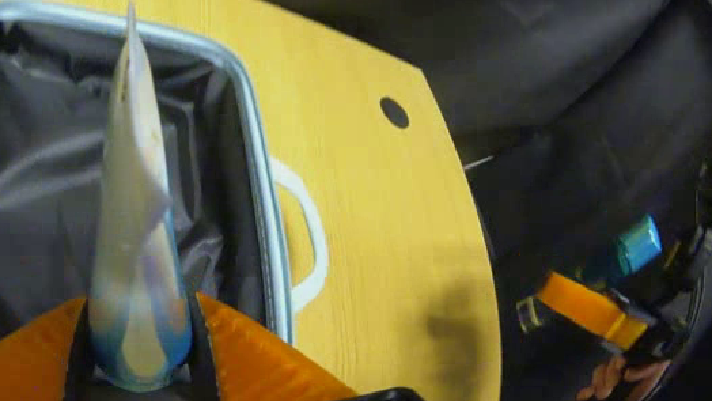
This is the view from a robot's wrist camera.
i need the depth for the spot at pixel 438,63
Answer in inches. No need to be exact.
~28 in
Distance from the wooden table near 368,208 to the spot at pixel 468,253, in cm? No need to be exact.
~20 cm
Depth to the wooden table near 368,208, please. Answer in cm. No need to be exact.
~46 cm
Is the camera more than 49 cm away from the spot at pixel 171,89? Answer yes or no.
no
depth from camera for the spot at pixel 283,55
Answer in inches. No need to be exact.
~19 in
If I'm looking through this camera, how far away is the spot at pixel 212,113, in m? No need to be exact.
~0.31 m
